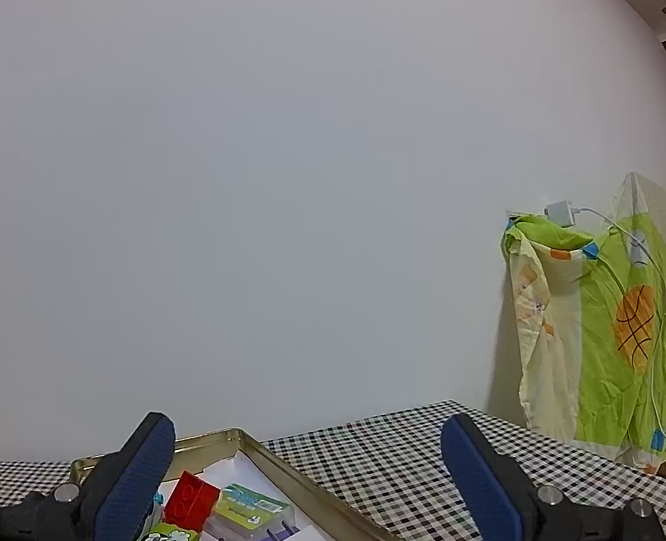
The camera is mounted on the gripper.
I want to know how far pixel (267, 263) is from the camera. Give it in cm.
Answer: 47.9 cm.
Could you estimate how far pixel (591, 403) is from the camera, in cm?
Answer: 51.7 cm.
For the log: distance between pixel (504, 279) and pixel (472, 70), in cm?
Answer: 41.8 cm.
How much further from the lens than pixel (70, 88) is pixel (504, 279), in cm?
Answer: 23.4 cm.
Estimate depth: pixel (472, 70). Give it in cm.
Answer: 62.4 cm.
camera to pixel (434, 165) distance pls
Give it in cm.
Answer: 57.5 cm.
